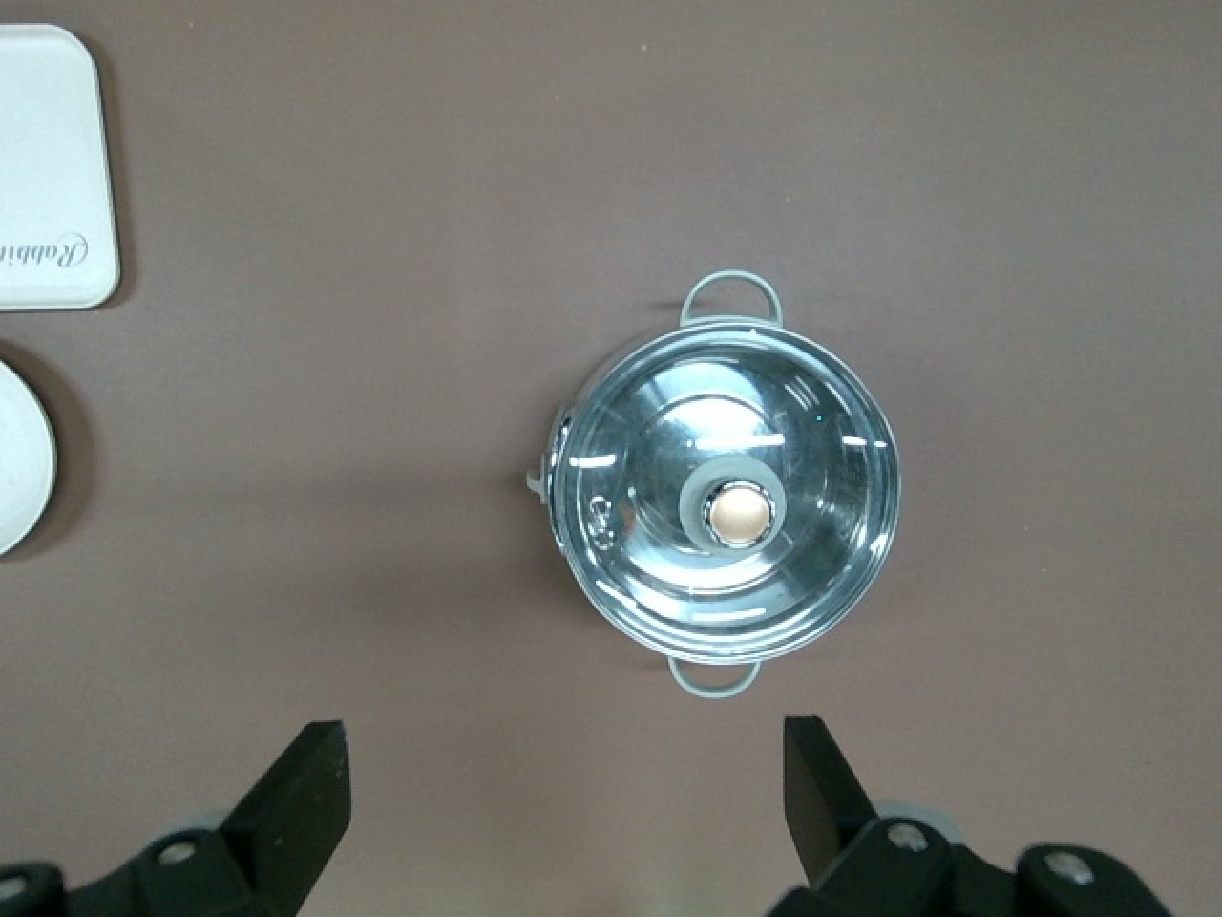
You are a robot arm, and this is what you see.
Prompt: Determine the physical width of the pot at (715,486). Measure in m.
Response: Something like 0.240m.

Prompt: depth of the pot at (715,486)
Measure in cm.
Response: I'd estimate 46.7cm.

